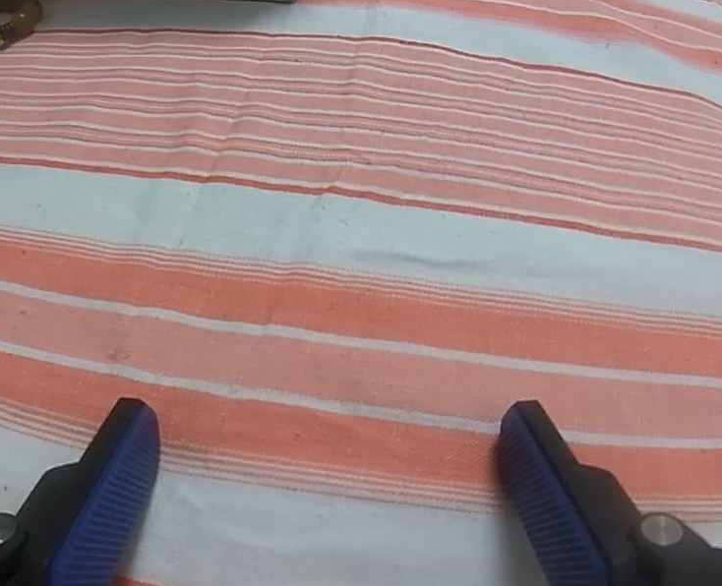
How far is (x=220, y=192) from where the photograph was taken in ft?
0.53

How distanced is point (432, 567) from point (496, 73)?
166 mm

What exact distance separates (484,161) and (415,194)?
0.086 feet

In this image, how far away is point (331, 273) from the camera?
14.7cm

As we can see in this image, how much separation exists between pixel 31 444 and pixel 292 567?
0.06m

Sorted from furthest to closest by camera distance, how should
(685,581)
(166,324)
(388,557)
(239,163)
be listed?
(239,163) → (166,324) → (388,557) → (685,581)

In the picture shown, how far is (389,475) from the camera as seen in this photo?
118mm

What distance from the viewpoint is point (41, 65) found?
19.9 cm

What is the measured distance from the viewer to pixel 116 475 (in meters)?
0.09

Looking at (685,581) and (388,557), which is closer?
(685,581)

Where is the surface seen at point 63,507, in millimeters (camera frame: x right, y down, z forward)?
(-44, 33, 79)

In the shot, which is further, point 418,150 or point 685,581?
point 418,150

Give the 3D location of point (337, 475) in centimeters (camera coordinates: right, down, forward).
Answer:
(-0.4, 3.7, 11.8)

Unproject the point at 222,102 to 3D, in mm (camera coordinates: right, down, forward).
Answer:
(-45, -62, 186)

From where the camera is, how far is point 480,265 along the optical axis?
15.1 cm

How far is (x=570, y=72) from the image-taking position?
8.15 inches

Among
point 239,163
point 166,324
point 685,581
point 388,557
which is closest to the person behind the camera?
point 685,581

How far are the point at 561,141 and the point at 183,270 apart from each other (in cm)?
12.3

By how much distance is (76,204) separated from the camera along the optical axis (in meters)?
0.16

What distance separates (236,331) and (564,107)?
0.14 metres

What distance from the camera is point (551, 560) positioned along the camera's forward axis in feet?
0.29

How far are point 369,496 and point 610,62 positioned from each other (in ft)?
0.63

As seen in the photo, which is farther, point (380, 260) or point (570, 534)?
point (380, 260)
